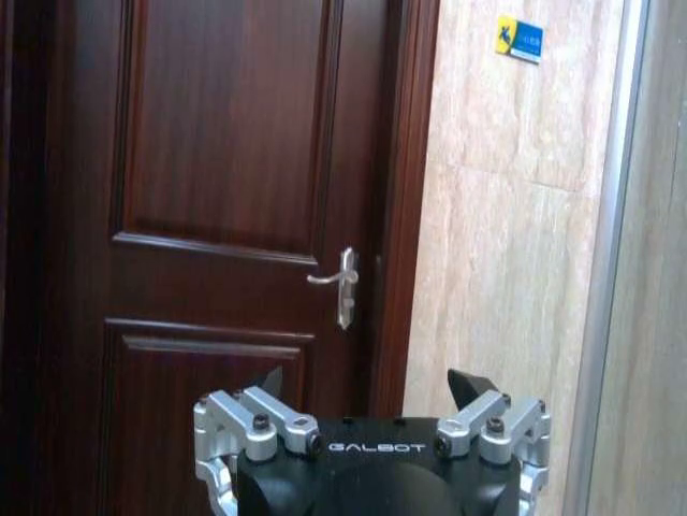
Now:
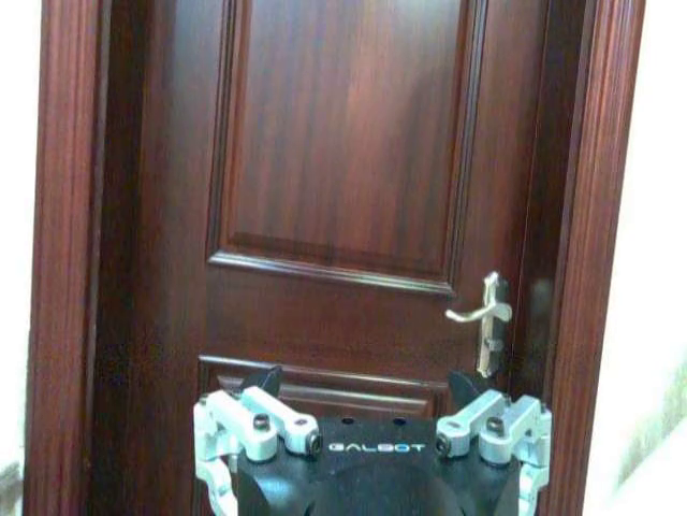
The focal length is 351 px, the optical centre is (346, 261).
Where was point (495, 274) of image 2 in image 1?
[349, 249]
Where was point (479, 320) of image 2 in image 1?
[336, 283]
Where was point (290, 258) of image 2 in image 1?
[184, 237]
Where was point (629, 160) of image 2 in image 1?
[433, 167]
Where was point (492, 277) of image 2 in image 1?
[346, 251]
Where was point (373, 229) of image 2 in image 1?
[253, 214]
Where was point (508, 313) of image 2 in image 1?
[355, 277]
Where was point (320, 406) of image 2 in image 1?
[211, 355]
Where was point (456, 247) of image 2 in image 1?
[320, 229]
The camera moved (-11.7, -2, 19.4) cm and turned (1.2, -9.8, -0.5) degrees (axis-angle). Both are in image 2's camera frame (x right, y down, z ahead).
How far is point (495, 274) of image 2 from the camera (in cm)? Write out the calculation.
Match in image 1: (349, 249)
Lens distortion: small
Without the rotation = (349, 249) rotated by (-1.2, 9.8, 0.5) degrees = (410, 257)
Disparity in x = 410 − 495 = -85 px
Pixels from centre = 410 − 346 = 64 px
Depth = (focal length × move right − pixels from centre × move ahead) / disparity = (351 × (-11.7) − 64 × 19.4) / (-85) = (-4106.7 − 1241.6) / (-85) = -5348.3 / (-85) = 62.9 cm
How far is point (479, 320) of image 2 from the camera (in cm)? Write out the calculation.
Match in image 1: (336, 283)
Lens distortion: small, but non-square pixels can throw off triangulation
Depth by eye ≈ 62.9 cm
